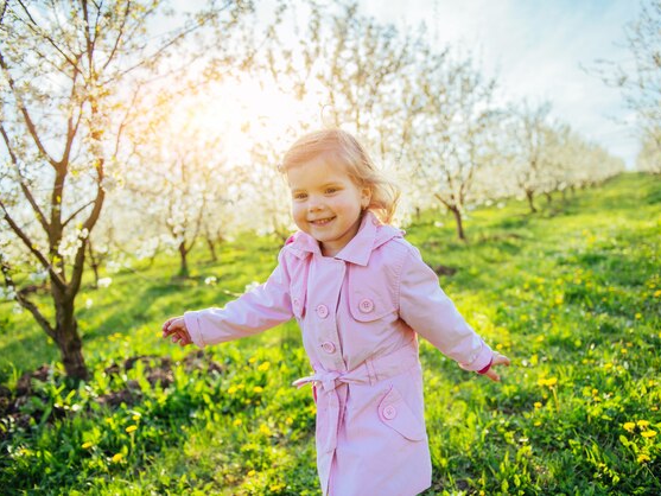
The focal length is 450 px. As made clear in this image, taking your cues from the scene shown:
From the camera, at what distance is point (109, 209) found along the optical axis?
15324 mm

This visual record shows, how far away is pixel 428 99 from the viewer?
10.8m

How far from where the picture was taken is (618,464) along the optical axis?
2.30m

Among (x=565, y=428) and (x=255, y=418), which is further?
(x=255, y=418)

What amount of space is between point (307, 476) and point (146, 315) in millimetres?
6531

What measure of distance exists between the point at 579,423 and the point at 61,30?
434 cm

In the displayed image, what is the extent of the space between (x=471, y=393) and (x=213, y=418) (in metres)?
2.05

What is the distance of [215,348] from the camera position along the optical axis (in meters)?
4.89

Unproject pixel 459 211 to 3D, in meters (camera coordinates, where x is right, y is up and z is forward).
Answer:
(3.56, 1.00, 12.27)

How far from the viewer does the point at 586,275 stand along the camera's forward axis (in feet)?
19.1

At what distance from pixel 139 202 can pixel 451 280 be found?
1027 centimetres

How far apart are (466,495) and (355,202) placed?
1722mm

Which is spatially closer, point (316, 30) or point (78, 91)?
point (78, 91)

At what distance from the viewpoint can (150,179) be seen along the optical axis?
12.0 meters

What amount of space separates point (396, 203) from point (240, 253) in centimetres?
1540

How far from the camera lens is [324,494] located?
175 centimetres

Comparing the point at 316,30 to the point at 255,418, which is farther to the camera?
the point at 316,30

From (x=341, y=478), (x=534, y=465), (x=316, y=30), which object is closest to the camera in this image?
(x=341, y=478)

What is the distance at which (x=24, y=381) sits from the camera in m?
4.44

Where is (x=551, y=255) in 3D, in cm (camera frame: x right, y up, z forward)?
(413, -14, 829)

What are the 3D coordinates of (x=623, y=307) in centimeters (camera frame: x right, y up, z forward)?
(300, -61, 451)

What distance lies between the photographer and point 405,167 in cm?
1103

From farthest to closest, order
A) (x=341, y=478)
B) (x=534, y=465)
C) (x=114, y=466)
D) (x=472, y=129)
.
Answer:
(x=472, y=129), (x=114, y=466), (x=534, y=465), (x=341, y=478)
